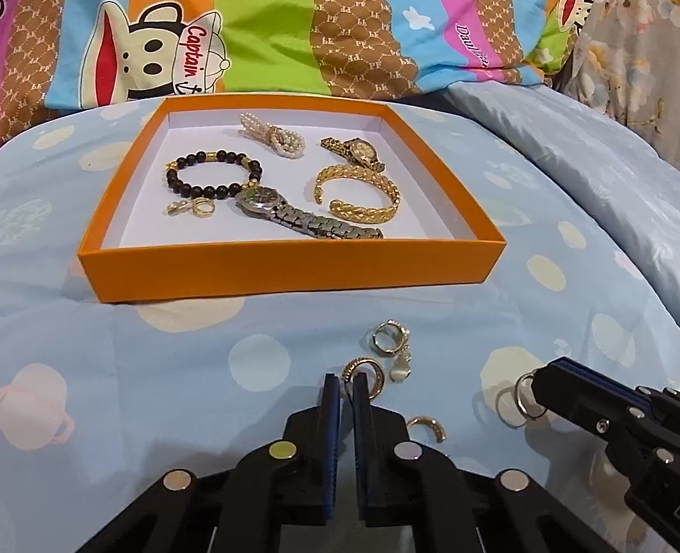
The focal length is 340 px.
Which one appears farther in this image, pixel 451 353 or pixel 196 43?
pixel 196 43

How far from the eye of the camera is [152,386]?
0.11 meters

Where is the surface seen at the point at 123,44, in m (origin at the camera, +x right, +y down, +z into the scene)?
(-0.279, -0.303, 0.302)

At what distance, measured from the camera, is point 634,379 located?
156 millimetres

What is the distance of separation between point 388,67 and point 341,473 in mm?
502

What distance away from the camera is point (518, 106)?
0.45 meters

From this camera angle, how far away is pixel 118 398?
10.7 cm

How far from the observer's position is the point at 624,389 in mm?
96

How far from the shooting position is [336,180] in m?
0.24

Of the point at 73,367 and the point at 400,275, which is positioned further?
the point at 400,275

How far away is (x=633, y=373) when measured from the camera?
0.16m

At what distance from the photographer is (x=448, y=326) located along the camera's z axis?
16.2cm

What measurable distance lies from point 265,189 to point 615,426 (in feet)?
0.70

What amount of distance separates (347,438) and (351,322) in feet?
0.17

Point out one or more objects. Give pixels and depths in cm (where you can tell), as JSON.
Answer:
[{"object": "gold chain-link open bangle", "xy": [358, 190]}, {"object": "pearl drop", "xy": [393, 341], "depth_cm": 14.9}, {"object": "knotted white pearl strand", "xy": [269, 134]}, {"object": "small gold wristwatch", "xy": [354, 149], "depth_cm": 25.3}, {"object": "striped cartoon-monkey quilt", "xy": [262, 14], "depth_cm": 38.1}, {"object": "textured gold hoop earring", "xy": [365, 372]}]

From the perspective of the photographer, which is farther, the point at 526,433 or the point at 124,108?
the point at 124,108

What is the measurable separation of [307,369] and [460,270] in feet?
0.31

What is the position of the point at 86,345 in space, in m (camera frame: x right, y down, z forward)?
(-0.111, 0.029, 0.118)
